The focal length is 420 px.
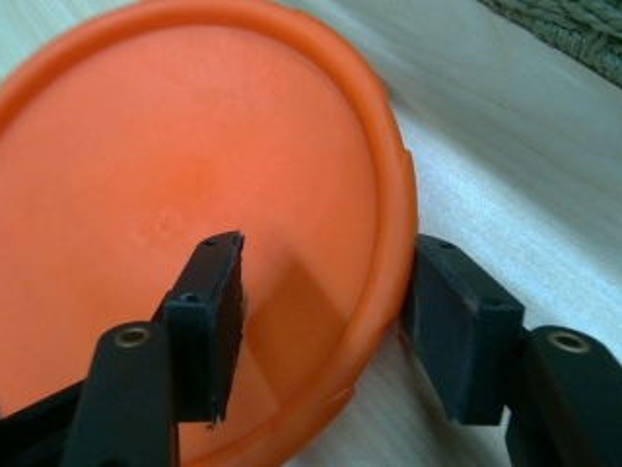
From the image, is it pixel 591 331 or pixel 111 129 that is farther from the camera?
pixel 111 129

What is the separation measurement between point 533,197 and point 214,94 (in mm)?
100

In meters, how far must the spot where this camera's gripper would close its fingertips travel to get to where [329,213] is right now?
0.013

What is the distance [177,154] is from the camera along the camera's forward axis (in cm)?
13.6

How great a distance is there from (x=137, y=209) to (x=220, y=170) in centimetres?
3.0

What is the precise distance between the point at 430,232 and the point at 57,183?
0.122m

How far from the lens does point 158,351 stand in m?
0.060

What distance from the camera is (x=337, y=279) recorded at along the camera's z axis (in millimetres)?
110

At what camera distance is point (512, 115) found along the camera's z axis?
0.411ft

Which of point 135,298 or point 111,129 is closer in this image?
point 135,298

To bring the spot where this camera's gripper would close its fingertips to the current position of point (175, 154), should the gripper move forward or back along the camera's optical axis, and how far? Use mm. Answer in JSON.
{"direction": "forward", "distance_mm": 23}

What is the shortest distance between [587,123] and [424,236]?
2.65 inches

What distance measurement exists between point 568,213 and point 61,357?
144mm

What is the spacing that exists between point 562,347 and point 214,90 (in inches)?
4.65

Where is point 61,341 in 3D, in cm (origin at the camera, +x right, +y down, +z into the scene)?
(-7.3, 3.2, 11.8)

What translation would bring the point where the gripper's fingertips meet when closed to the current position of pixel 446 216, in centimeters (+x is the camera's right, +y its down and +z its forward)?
(3.6, -1.1, 0.7)

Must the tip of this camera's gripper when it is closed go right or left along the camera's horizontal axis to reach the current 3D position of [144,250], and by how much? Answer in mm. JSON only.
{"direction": "left", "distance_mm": 53}

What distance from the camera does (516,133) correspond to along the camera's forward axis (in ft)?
0.405

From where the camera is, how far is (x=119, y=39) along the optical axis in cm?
14.5

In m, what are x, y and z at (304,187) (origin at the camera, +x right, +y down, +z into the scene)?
(-0.002, -0.013, 0.122)

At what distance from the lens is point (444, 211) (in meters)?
0.120

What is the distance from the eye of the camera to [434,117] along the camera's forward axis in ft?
0.426

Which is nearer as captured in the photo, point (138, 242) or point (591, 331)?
point (591, 331)

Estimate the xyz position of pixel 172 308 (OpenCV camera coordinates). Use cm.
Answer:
(-2.2, 1.2, 6.5)

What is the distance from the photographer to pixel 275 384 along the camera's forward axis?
10.3 cm
